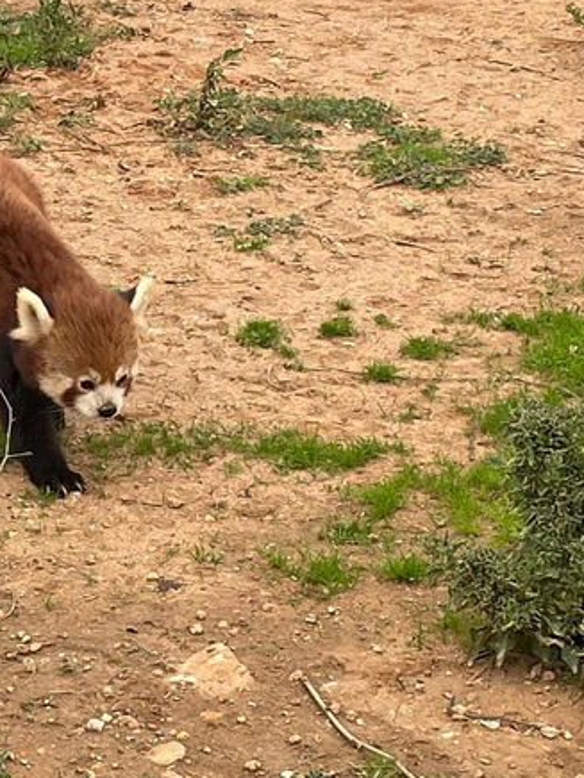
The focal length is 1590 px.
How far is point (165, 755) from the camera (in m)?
5.254
